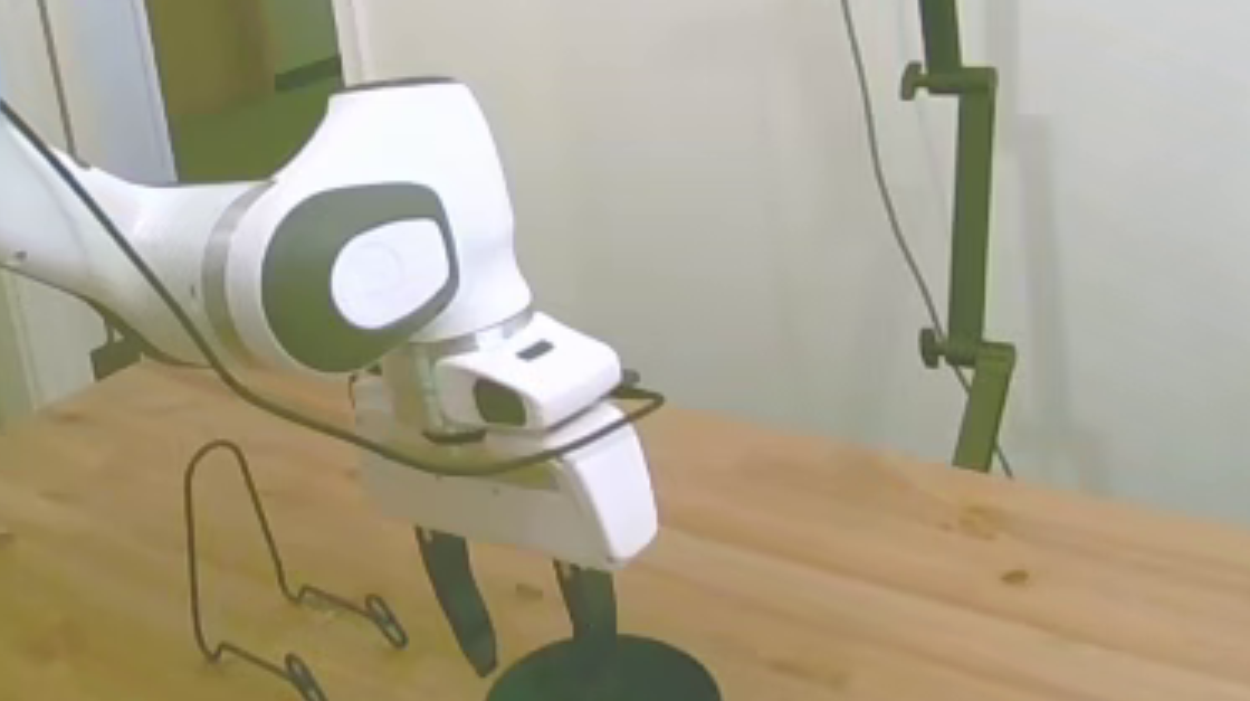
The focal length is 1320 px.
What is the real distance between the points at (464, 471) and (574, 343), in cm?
9.8
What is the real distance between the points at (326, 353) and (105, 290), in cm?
13.3
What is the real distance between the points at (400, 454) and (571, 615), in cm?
13.1
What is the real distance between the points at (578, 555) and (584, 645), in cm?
6.0
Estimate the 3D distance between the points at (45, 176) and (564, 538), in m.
0.310
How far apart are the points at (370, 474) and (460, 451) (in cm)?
8.6
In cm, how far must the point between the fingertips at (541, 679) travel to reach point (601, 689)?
5.0
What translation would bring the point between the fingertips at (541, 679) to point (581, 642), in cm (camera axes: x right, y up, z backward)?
1.7, 3.9, 5.1
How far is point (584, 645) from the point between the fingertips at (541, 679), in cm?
6.7
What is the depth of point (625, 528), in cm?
63.9
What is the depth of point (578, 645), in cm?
68.9
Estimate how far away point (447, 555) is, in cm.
75.1
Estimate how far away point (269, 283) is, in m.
0.585
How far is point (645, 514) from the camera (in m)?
0.649
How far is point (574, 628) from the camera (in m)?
0.688
